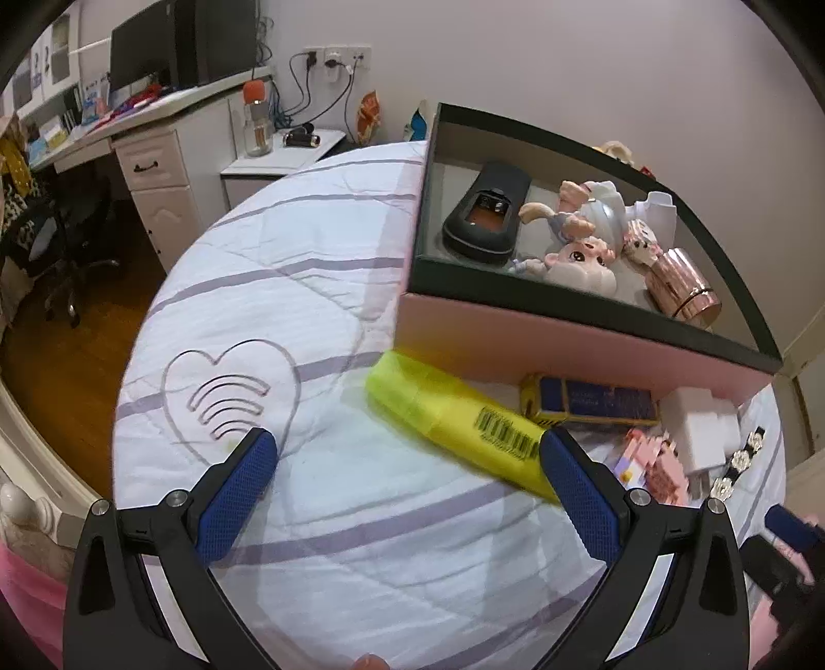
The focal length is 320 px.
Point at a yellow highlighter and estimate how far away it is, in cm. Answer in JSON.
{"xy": [485, 433], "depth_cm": 10.9}
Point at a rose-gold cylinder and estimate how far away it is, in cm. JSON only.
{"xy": [665, 287], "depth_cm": 16.4}
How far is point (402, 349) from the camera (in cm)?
12.5
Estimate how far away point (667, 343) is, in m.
0.10
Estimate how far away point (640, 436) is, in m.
0.11
